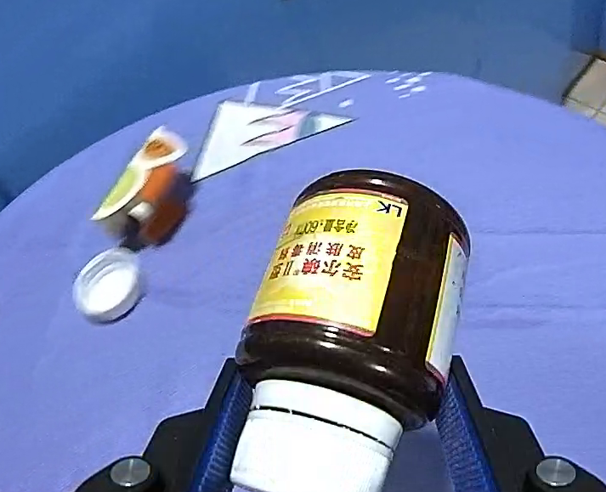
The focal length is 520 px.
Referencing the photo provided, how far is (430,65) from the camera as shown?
30.02 inches

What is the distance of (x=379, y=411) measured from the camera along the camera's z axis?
9.1 cm

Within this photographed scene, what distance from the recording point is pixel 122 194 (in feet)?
0.946

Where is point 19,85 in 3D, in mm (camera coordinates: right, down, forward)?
(-236, -132, 375)

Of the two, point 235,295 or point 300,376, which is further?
point 235,295

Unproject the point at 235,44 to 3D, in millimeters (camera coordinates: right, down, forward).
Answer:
(-71, -204, 504)

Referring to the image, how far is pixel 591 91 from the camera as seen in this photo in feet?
4.145

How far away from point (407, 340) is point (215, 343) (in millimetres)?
178

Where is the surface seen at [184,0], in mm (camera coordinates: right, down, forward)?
(-111, -224, 437)

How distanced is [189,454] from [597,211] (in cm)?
26.6

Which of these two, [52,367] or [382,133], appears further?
[382,133]

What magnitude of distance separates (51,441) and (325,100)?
0.945ft

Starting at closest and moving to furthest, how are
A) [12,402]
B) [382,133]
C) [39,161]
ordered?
1. [12,402]
2. [382,133]
3. [39,161]

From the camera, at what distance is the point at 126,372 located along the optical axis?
25.3cm

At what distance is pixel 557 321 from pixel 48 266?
300 millimetres

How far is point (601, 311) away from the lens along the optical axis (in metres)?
0.225

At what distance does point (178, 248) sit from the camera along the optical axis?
30.3 cm

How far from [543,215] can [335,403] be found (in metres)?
0.226

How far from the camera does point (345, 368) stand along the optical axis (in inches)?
3.48

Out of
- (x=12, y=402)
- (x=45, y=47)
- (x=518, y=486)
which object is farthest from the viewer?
(x=45, y=47)

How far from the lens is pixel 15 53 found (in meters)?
0.358

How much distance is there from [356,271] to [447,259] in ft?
0.067

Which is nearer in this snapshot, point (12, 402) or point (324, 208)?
point (324, 208)
